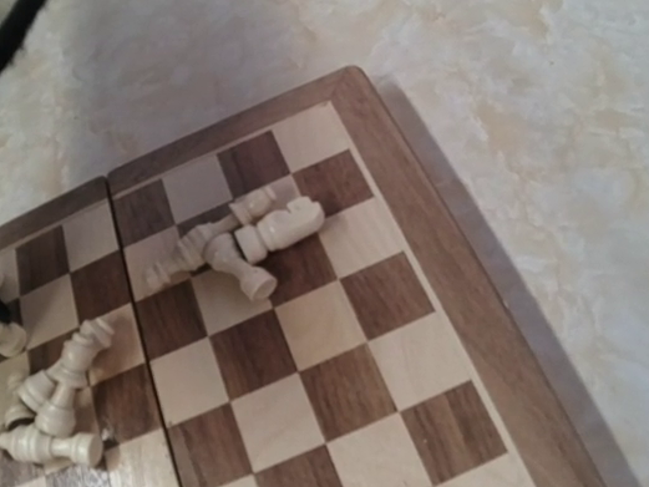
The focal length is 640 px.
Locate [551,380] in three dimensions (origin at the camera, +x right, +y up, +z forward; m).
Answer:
(0.093, -0.056, 0.251)

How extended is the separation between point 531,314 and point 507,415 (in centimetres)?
5.7

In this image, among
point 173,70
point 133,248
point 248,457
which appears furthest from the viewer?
point 173,70

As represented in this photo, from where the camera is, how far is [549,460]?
0.21m

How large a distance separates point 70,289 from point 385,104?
7.44 inches

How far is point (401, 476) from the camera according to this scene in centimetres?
22.1

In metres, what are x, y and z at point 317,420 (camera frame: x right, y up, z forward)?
(-0.003, -0.067, 0.237)

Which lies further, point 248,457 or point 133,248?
point 133,248

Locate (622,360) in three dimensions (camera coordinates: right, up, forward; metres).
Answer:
(0.123, -0.048, 0.248)

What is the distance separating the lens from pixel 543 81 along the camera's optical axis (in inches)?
12.79

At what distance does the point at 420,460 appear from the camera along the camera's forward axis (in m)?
0.22

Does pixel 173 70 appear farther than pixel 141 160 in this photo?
Yes

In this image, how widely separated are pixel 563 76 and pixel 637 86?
3.9 cm

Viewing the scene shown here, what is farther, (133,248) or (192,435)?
(133,248)

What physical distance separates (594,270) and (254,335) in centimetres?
15.1

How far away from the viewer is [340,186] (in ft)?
0.94

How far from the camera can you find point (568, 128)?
12.10 inches

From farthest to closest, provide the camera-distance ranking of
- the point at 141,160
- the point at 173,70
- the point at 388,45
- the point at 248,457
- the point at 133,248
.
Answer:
the point at 173,70 > the point at 388,45 > the point at 141,160 > the point at 133,248 > the point at 248,457

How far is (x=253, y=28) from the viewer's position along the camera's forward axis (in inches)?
15.41

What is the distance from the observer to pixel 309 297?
26.3 cm

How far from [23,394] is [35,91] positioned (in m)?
0.24

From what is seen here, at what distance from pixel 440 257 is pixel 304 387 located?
0.252 ft

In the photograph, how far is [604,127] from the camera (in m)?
0.30
